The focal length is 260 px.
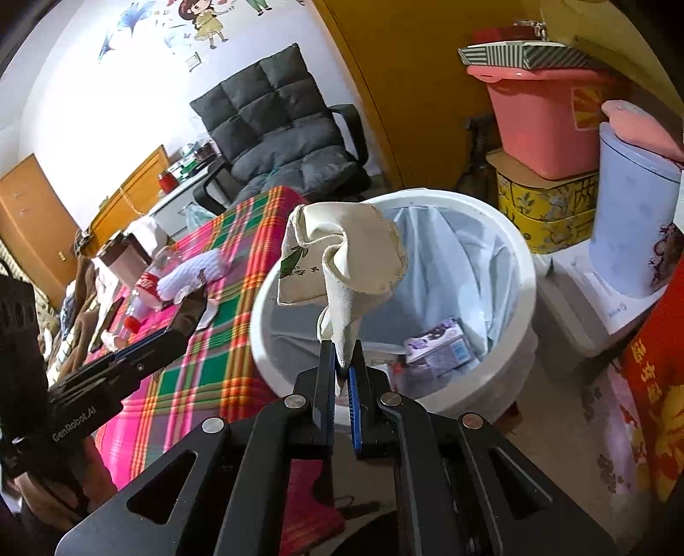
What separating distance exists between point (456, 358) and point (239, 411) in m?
0.22

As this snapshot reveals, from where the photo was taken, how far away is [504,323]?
7.75 inches

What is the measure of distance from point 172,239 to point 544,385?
55.71 inches

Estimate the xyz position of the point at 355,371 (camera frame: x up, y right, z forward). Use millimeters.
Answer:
(-32, 8, 92)

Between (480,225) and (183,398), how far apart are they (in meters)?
0.33

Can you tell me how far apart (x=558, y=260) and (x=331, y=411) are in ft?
1.72

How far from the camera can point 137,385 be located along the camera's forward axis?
112 millimetres

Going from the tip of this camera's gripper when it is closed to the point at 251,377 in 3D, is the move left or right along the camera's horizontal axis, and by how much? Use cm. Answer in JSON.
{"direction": "left", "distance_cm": 7.0}

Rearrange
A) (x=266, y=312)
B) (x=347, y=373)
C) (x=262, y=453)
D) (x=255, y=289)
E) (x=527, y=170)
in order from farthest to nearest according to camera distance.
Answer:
(x=527, y=170), (x=255, y=289), (x=266, y=312), (x=347, y=373), (x=262, y=453)

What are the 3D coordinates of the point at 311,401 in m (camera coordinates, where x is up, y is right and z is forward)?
(-0.038, -0.008, 0.079)

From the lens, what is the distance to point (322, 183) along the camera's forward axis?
1.946 feet

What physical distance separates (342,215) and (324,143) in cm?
81.0

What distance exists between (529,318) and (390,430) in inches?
4.59

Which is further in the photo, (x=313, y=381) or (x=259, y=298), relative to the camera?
(x=259, y=298)

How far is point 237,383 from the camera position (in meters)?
0.20

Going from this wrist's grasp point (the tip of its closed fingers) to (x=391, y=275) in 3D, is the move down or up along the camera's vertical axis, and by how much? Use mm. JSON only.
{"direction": "up", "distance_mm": 39}

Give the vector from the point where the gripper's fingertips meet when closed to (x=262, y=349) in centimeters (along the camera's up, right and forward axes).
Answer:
(-1.6, -5.9, 7.1)

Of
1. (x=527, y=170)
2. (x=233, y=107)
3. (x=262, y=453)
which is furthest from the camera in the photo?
(x=233, y=107)

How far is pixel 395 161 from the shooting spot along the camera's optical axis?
529mm

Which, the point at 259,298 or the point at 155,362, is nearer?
the point at 155,362

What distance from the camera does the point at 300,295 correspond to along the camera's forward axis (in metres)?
0.12

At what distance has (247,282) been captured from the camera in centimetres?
29.3

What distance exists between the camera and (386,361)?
0.28m

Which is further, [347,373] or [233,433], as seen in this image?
[347,373]

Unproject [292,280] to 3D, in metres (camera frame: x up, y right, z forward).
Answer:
(0.001, -0.019, 0.113)

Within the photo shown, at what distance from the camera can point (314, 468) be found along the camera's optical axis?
207 mm

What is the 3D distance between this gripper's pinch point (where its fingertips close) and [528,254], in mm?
151
